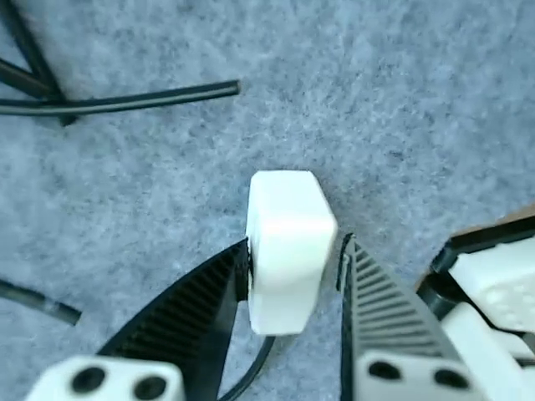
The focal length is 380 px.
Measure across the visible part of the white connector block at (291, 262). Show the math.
True size ≈ 5.6 cm
Opposite edges: (291, 170), (291, 333)
Size in the image = 333 - 170 = 163 px
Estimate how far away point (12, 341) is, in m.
0.14
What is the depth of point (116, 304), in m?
0.14
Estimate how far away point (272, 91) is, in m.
0.11
